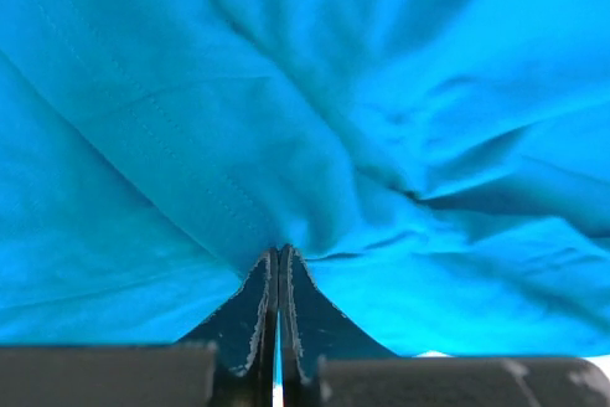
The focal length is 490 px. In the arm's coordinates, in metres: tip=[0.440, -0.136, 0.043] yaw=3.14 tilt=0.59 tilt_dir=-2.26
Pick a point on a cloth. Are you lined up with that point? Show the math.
Cloth: pixel (284, 192)
Where the gripper would land: (258, 234)
Offset right in the picture ≈ 0.010 m
Offset up in the picture ≈ 0.013 m
Picture right, in the arm's axes = (cos(yaw), sin(yaw)) = (cos(3.14), sin(3.14)) = (-1.000, 0.002)
Picture up, in the arm's axes = (-sin(yaw), cos(yaw)) = (-0.002, -1.000)
Move = offset right × picture right + offset up × picture up = 0.010 × (-1.000, 0.002) + 0.013 × (-0.002, -1.000) = (-0.010, -0.013) m
New position = tip + move = (0.440, -0.136) + (-0.010, -0.013) = (0.430, -0.149) m
Distance to move = √((-0.010)² + (-0.013)²) = 0.016 m
Lined up (within 0.02 m)? 0.016 < 0.02, so yes
